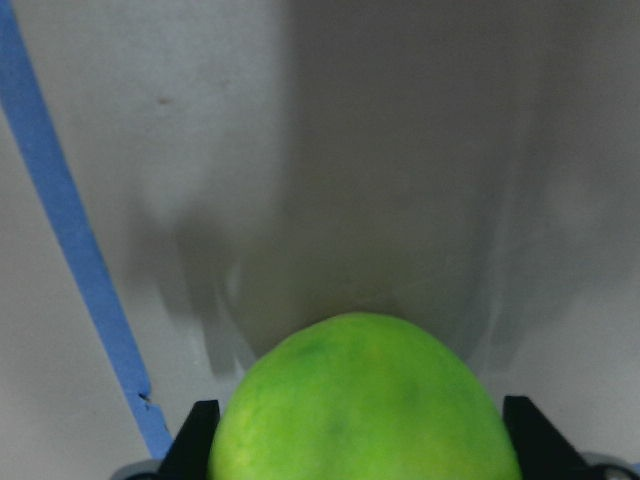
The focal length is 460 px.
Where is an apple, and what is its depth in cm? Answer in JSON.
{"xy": [361, 397], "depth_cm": 11.3}
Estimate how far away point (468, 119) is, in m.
0.117
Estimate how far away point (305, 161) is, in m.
0.119
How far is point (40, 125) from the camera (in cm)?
10.9
